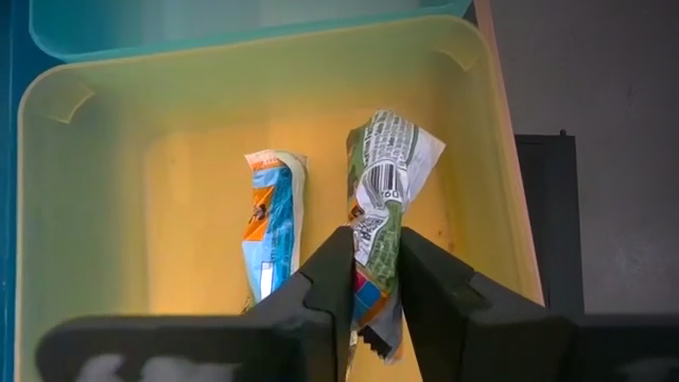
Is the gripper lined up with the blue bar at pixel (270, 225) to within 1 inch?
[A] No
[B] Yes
A
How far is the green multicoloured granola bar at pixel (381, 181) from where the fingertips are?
1.0 inches
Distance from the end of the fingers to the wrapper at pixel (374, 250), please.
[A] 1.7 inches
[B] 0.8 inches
B
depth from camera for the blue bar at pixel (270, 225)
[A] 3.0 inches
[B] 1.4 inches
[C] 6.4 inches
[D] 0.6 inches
C
